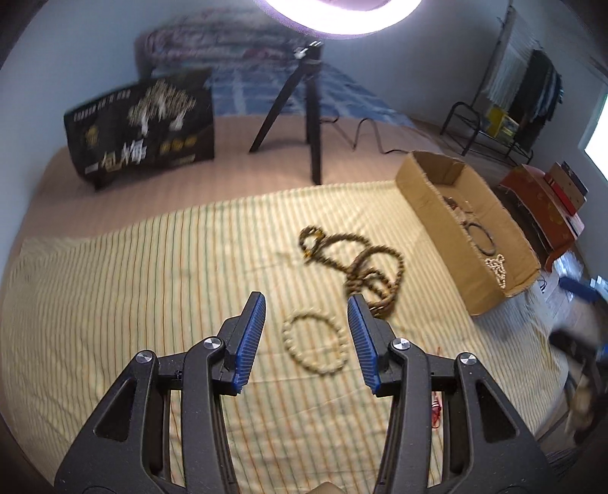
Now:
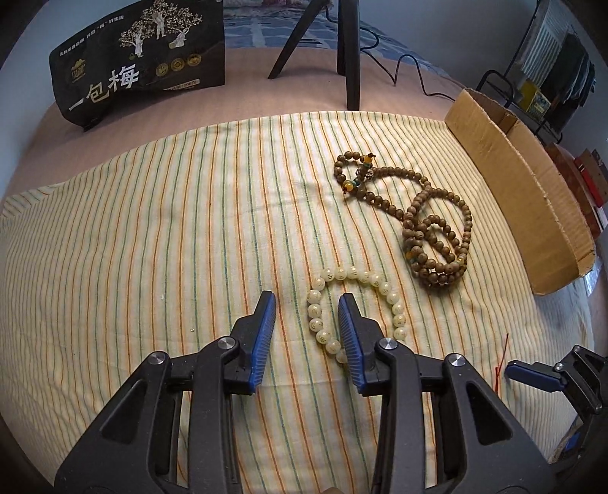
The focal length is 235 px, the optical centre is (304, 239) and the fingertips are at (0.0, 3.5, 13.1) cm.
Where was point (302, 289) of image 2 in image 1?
[279, 322]
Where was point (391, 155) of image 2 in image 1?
[343, 223]
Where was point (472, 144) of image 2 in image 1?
[415, 200]
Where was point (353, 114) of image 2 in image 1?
[315, 190]
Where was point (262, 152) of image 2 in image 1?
[248, 228]
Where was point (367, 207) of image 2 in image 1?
[321, 266]
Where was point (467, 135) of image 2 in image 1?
[411, 192]
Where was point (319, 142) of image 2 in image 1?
[288, 218]
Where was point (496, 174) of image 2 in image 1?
[434, 223]
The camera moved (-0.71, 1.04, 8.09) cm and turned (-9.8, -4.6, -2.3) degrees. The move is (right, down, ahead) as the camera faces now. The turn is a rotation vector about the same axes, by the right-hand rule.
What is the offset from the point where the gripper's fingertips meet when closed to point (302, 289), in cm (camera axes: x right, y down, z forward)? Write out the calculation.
Same point in image 1: (279, 322)
Lens distortion: too large to triangulate
Depth ≈ 12.7 cm
Right of the camera = (x − centre x) × depth ÷ focal length = (302 − 304) × 12.7 ÷ 235 = -0.1 cm
Down from the camera = (y − centre y) × depth ÷ focal length = (289 − 239) × 12.7 ÷ 235 = 2.7 cm
Offset = (right, down, depth) − fingertips = (-0.1, 2.7, 12.7) − (0.0, 3.5, 13.1) = (-0.1, -0.8, -0.4) cm
Between the fingers? yes
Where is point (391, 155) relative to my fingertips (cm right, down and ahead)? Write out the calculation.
Same point in image 1: (343, 223)
Lens distortion: too large to triangulate
Depth ≈ 19.1 cm
Right of the camera ≈ 7.8 cm
Down from the camera ≈ -7.5 cm
Offset = (right, down, depth) − fingertips = (7.8, -7.5, 19.1) − (0.0, 3.5, 13.1) = (7.8, -11.0, 6.0) cm
Between the fingers? no
